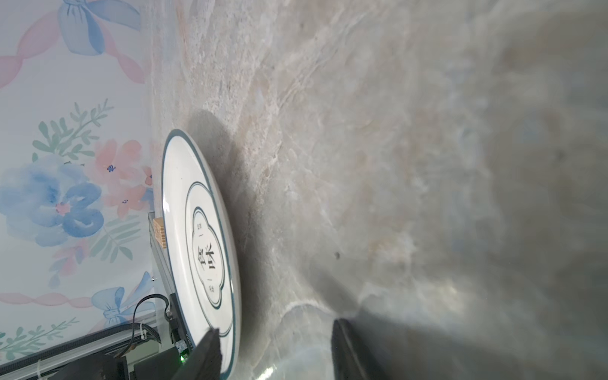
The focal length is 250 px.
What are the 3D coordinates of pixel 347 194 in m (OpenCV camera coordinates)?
(0.014, 0.001, 0.086)

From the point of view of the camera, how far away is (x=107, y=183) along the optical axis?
43.1 cm

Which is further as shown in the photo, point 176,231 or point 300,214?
point 176,231

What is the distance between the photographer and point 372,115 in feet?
0.250

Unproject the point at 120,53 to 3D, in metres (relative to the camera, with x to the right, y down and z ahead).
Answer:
(-0.293, -0.202, 0.381)

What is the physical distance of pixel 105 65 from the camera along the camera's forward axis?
1.233 ft

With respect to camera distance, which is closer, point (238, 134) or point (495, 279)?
point (495, 279)

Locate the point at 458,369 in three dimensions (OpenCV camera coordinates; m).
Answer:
(0.038, 0.042, 0.065)

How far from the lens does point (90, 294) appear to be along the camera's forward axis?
47.8cm

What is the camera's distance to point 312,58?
3.65 inches

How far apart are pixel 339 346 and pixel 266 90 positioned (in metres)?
0.103

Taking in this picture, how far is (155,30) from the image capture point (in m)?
0.270

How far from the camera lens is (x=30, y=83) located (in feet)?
1.078

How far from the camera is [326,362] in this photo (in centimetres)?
10.3

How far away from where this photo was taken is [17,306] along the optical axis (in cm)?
40.2

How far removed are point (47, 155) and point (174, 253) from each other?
315 mm

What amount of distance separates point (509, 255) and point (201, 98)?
7.37 inches

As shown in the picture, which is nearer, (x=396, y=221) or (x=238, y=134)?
(x=396, y=221)

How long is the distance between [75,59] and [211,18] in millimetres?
359

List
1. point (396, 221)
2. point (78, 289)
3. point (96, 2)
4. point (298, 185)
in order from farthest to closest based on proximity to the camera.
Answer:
point (78, 289) → point (96, 2) → point (298, 185) → point (396, 221)

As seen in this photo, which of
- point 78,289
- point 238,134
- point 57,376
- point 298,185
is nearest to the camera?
point 298,185

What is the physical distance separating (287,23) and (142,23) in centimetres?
33.8

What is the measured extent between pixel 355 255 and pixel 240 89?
0.329 feet
